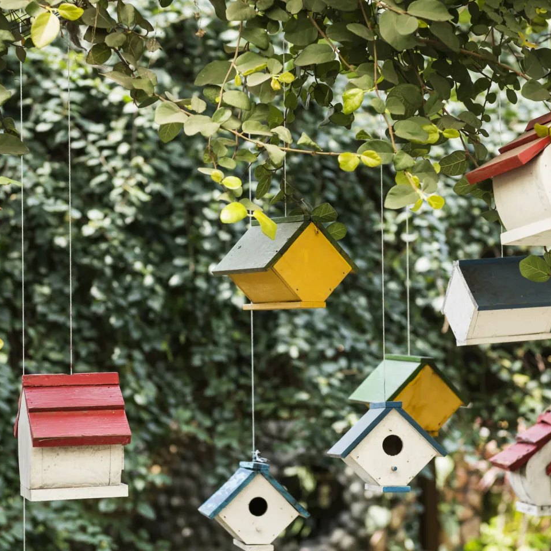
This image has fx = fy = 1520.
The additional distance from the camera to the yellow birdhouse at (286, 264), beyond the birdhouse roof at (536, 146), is 0.4 m.
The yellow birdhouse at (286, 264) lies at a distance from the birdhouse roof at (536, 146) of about 0.5 m.
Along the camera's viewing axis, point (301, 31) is 1.7 m out.
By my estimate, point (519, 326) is 2.3 m from the camera.
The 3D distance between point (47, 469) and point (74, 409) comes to 0.1 m.
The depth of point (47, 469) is 2.1 m.
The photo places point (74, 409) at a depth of 2.2 m.
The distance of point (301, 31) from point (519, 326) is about 0.8 m.
